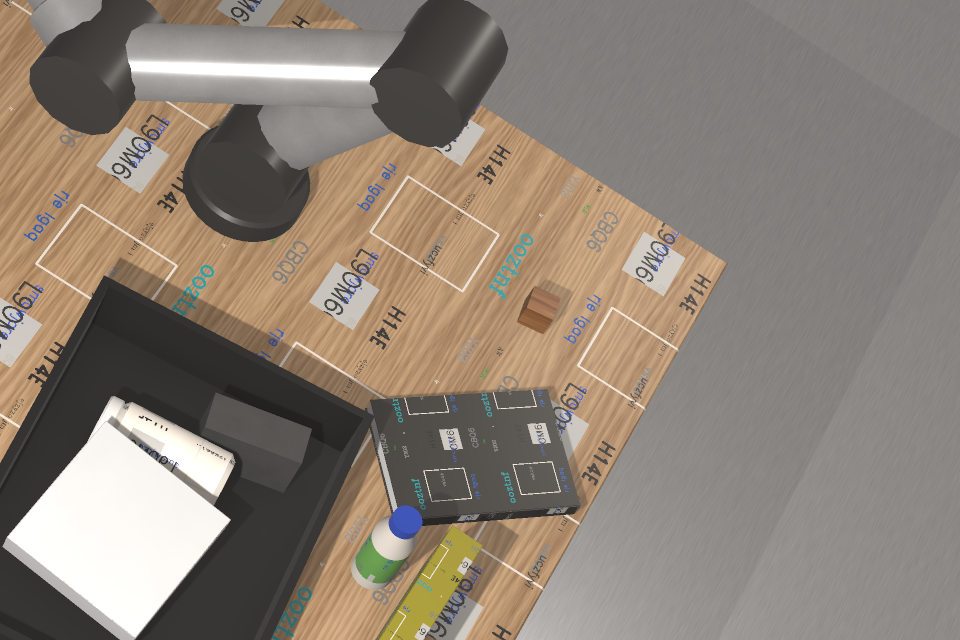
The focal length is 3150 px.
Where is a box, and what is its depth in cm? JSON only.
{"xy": [116, 533], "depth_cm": 294.9}
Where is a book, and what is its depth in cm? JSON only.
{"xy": [473, 456], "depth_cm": 319.6}
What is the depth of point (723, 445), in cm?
428.6
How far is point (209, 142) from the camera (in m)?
3.174
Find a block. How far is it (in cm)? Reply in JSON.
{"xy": [538, 310], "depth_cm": 330.1}
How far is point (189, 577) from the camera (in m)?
3.033
